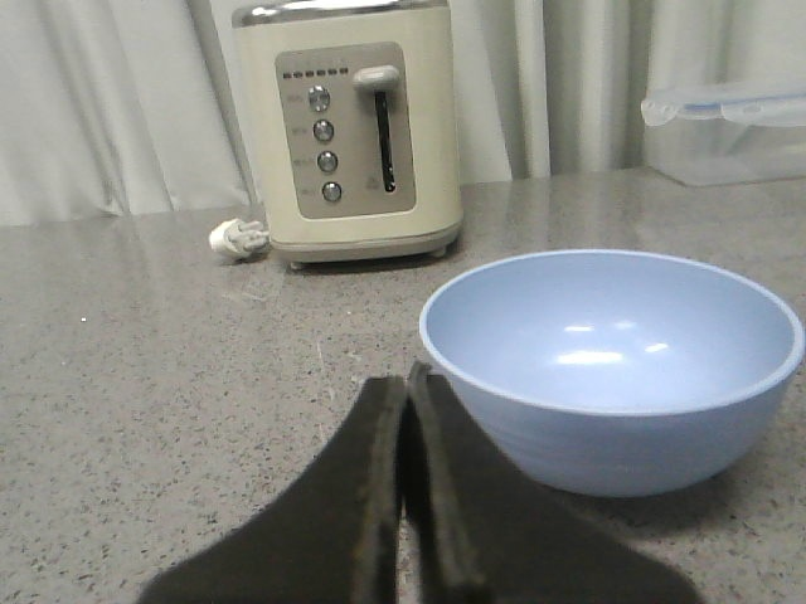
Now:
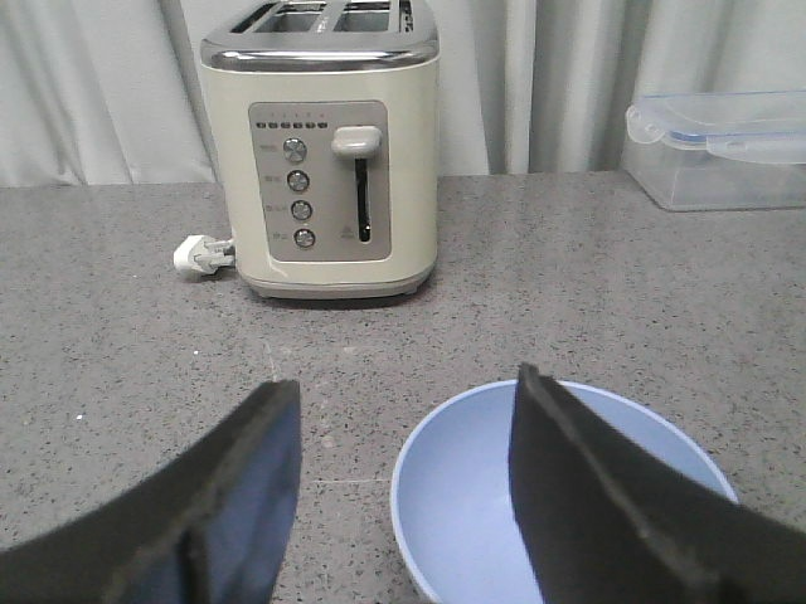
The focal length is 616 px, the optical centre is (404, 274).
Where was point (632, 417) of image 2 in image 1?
[669, 269]
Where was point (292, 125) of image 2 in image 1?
[316, 73]
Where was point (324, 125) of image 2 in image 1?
[345, 70]
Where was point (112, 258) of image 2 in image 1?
[151, 256]
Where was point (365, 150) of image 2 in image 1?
[384, 80]
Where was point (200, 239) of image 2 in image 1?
[235, 222]
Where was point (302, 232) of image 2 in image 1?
[329, 185]
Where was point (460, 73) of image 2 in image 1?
[476, 82]
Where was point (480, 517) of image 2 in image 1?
[519, 387]
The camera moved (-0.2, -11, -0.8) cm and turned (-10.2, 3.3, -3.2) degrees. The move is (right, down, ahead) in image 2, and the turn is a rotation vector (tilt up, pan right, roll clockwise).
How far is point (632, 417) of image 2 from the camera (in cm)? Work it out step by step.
In image 1: (669, 269)
Lens distortion: small
With the camera's turn undone = (669, 269) rotated by (10.2, -3.3, 3.2) degrees = (634, 173)
Shift in y = 173 - 417 = -244 px
Pixels from centre = 173 - 274 = -101 px
Depth = (focal length × move down - pixels from centre × move ahead) / shift = (616 × (-11) - (-101) × (-0.8)) / (-244) = (-6776 - 80.8) / (-244) = -6856.8 / (-244) = 28.1 cm
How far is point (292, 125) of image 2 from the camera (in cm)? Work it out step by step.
In image 1: (316, 73)
Lens distortion: small
With the camera's turn undone = (316, 73) rotated by (10.2, -3.3, 3.2) degrees = (286, -66)
Shift in y = -66 - 125 = -191 px
Pixels from centre = -66 - 274 = -340 px
Depth = (focal length × move down - pixels from centre × move ahead) / shift = (616 × (-11) - (-340) × (-0.8)) / (-191) = (-6776 - 272) / (-191) = -7048 / (-191) = 36.9 cm
